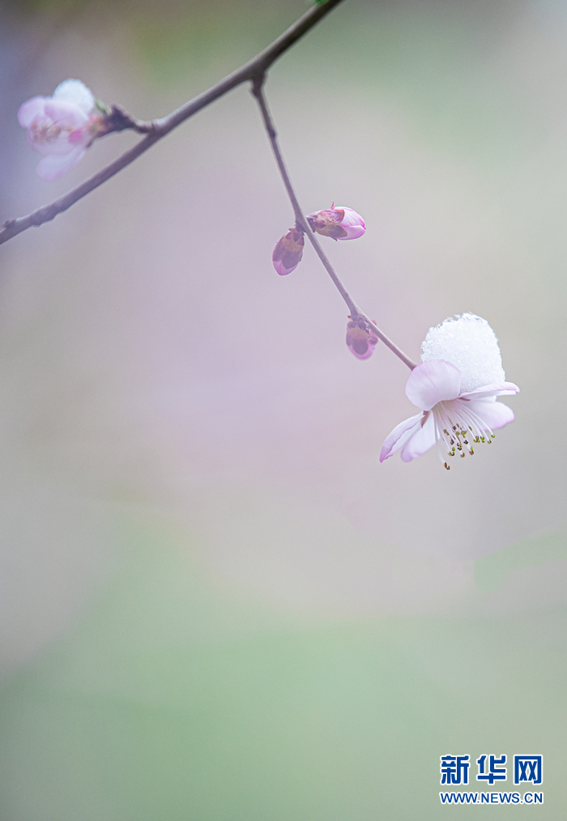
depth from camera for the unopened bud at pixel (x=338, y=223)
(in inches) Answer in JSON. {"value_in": 6.1}
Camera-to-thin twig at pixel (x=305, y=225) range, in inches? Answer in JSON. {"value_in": 5.7}
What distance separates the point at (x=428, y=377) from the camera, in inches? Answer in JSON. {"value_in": 5.1}
